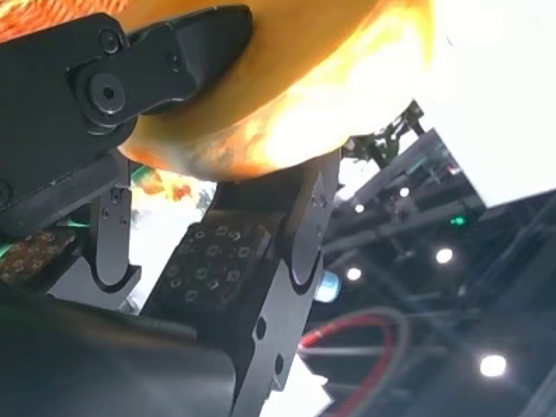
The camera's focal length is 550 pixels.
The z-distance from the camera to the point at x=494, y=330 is 4.65 m.
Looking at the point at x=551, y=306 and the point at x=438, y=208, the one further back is the point at x=438, y=208.
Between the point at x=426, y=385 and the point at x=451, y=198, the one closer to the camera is the point at x=426, y=385.
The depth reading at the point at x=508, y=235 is 5.87 m.
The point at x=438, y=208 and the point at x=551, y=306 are 2.41 m apart.
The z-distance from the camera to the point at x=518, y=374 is 3.98 m.
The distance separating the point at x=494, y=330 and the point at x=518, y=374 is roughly 0.69 m.
